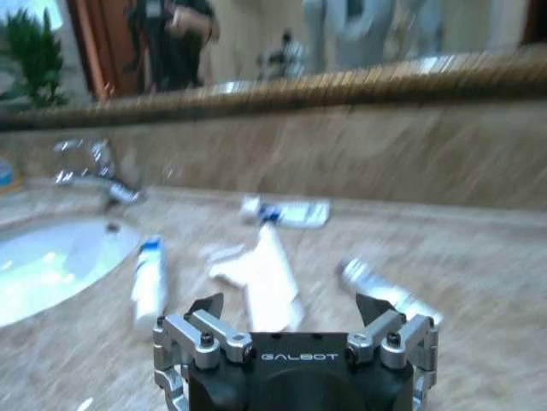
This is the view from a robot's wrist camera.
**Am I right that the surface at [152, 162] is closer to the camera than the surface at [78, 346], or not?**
No

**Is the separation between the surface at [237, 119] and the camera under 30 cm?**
No

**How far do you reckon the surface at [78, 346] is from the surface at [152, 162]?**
46.4 cm

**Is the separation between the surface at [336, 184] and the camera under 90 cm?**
Yes

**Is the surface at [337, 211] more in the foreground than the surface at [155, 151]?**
Yes

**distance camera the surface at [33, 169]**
95.6 cm

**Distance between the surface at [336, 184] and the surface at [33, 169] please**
103.9 cm

